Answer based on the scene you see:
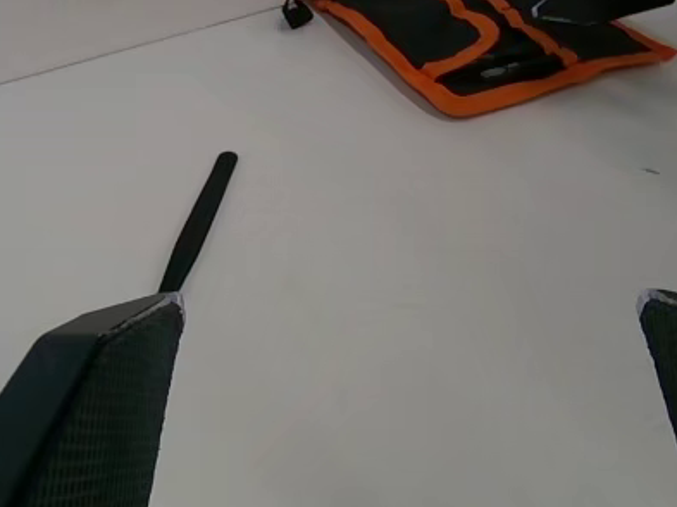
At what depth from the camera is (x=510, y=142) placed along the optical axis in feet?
1.077

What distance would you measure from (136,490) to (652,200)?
27.7cm

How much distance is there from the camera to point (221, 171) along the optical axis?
30.1 cm

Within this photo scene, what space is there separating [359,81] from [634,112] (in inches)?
5.76

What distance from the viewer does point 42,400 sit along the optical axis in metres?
0.066

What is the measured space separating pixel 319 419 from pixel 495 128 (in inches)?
7.35

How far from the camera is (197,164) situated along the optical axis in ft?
1.009

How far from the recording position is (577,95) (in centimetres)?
36.2

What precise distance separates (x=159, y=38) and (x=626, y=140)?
26.3 centimetres

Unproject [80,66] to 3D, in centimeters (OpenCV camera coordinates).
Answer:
(-14.0, -10.1, 36.8)

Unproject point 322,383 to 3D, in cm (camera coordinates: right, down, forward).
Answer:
(-0.5, 4.3, 22.7)

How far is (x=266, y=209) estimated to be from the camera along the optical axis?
0.288 m

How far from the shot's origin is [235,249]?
0.271 metres

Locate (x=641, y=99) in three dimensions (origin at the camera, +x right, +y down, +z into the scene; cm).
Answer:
(16.4, -8.3, 36.0)

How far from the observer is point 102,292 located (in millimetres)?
252

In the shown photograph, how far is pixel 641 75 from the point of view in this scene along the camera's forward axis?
37.8 centimetres

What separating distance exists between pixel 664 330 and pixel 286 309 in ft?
0.553
